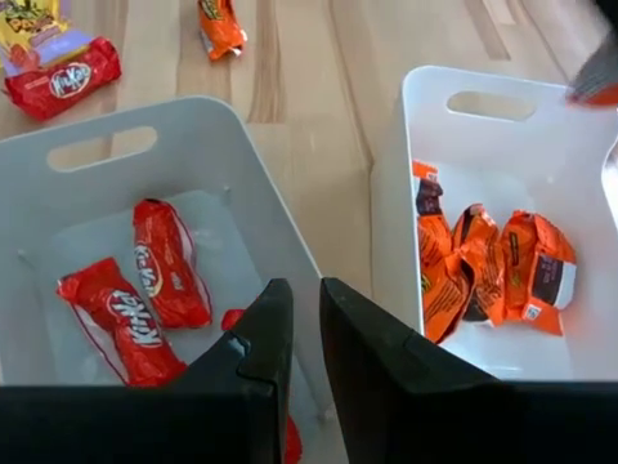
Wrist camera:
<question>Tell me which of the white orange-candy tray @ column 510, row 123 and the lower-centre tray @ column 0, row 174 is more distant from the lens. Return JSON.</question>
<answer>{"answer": "white orange-candy tray"}</answer>
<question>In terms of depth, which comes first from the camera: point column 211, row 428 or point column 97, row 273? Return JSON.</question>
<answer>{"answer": "point column 211, row 428"}</answer>
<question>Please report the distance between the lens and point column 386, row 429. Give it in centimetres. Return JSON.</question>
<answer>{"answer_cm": 6.7}</answer>
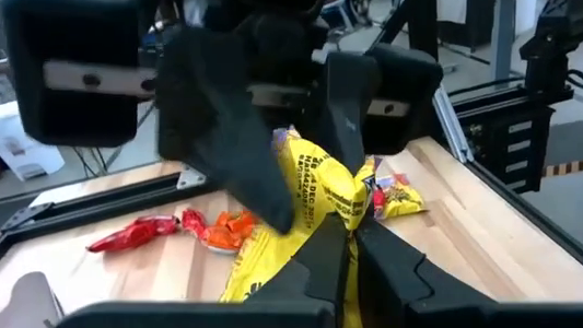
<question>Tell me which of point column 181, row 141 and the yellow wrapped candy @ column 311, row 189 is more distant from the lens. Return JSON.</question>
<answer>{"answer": "point column 181, row 141"}</answer>
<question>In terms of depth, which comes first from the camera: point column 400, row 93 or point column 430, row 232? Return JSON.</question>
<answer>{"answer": "point column 400, row 93"}</answer>
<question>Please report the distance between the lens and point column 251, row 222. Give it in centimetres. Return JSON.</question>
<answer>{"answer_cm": 47.2}</answer>
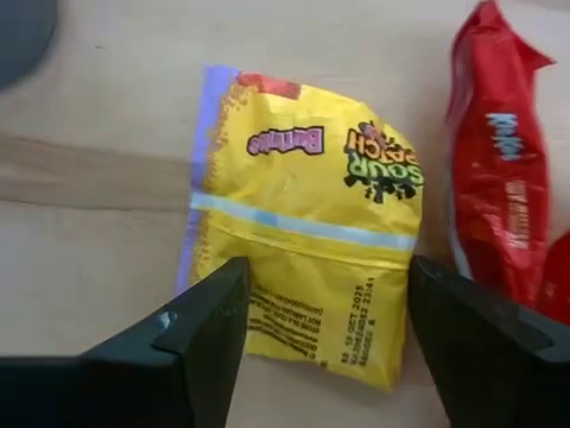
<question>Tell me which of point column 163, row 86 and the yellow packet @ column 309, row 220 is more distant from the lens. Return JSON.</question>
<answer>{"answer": "point column 163, row 86"}</answer>
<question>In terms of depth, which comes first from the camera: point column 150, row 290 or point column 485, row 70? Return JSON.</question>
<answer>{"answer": "point column 485, row 70"}</answer>
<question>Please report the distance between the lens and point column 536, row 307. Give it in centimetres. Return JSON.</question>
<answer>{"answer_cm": 9.8}</answer>
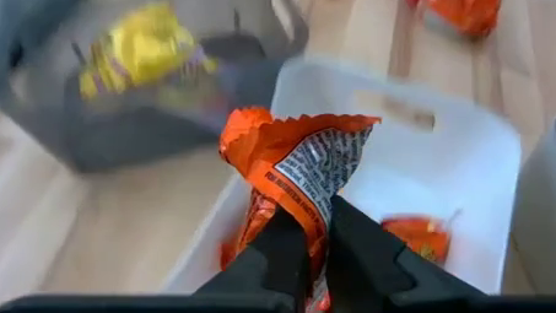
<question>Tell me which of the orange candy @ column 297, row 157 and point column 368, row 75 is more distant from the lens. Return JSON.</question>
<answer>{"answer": "point column 368, row 75"}</answer>
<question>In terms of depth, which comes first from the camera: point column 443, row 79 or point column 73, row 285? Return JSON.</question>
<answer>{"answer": "point column 73, row 285"}</answer>
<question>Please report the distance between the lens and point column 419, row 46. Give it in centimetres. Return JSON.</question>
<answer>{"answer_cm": 37.0}</answer>
